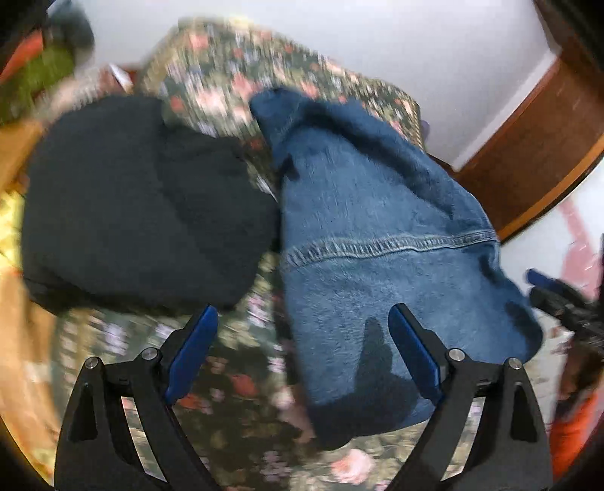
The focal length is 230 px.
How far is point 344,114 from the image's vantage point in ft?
0.584

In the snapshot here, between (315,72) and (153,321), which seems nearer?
(153,321)

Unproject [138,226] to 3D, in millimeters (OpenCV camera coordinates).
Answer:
(-118, -12, 137)

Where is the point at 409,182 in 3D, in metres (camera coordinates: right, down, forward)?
(0.097, -0.055, 0.190)

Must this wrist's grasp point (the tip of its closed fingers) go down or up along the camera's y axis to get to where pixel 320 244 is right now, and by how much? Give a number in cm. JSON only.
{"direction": "up", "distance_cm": 3.4}

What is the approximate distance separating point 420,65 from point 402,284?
5.110 feet

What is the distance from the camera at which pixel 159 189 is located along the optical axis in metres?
0.162

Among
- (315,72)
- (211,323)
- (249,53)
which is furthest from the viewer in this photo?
(315,72)

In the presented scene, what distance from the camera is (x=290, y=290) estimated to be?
15.3 centimetres

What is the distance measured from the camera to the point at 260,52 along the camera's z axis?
0.356 meters

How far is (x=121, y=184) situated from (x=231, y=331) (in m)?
0.154

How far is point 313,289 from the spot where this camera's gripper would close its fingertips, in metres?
0.018

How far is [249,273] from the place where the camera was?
0.612 feet

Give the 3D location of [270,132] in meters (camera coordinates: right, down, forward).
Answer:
(-0.031, -0.111, 0.210)

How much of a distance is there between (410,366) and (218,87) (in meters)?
0.411

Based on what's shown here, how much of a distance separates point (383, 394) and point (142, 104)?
1.178 ft

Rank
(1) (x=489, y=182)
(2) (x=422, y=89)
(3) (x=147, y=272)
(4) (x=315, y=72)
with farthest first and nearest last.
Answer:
(1) (x=489, y=182)
(2) (x=422, y=89)
(4) (x=315, y=72)
(3) (x=147, y=272)

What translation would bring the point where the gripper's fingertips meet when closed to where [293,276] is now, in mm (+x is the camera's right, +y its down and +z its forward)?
(-6, -13, 24)

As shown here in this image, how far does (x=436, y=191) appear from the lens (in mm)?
185

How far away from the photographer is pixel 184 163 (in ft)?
0.717

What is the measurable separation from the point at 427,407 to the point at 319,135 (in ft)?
0.761

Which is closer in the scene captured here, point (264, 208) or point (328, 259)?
point (328, 259)

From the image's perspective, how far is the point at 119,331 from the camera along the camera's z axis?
157 mm

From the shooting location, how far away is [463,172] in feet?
5.731

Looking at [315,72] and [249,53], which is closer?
[249,53]

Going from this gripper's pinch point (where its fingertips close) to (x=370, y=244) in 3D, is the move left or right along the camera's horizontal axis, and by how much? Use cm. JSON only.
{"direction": "right", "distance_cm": 4.9}

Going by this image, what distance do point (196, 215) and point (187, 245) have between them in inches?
1.48
